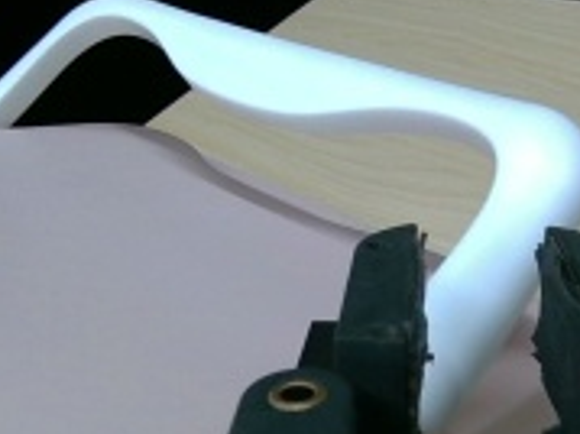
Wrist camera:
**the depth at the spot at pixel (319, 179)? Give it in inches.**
Approximately 19.5 in.

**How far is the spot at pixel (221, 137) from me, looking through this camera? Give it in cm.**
Close to 56.9 cm.

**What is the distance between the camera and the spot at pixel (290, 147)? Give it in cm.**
Looks like 53.2 cm.

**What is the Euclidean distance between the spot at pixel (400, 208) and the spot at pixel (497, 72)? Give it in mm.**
Around 155 mm.

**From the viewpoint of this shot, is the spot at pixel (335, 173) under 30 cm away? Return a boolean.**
False

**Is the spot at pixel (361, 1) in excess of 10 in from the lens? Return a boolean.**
True

